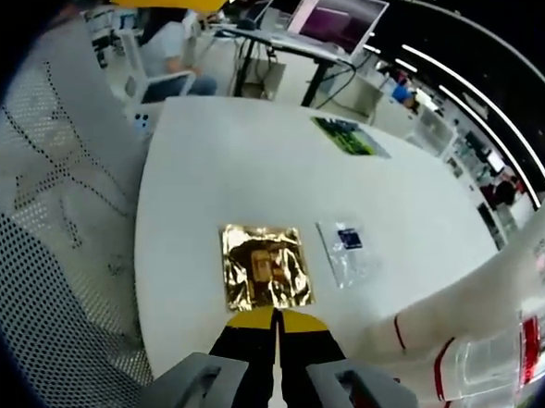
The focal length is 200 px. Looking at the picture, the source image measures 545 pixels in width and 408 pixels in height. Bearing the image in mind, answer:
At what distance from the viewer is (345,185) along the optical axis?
23.4 centimetres

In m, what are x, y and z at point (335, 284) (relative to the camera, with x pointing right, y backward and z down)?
(0.051, -0.143, 0.065)

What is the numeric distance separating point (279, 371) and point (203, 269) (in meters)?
0.088

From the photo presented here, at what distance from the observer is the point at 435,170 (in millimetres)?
505

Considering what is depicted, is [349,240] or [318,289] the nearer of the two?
[318,289]

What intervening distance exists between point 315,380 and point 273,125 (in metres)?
0.297

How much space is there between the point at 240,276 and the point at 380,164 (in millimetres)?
317

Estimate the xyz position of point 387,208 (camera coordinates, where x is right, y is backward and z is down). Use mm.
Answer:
(155, -234, 4)

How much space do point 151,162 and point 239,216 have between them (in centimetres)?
11.3

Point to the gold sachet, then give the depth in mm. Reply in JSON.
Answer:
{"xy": [260, 266], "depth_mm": 138}

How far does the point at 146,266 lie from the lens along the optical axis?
11.2 cm

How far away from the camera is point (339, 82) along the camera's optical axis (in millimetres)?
2792

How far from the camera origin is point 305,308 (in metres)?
0.125

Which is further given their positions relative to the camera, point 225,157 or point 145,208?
point 225,157

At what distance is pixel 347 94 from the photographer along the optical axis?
2881mm

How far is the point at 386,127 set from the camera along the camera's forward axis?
2250 mm

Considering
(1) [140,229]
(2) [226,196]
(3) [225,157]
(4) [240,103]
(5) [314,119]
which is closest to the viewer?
(1) [140,229]

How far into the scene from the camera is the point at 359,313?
0.131 m
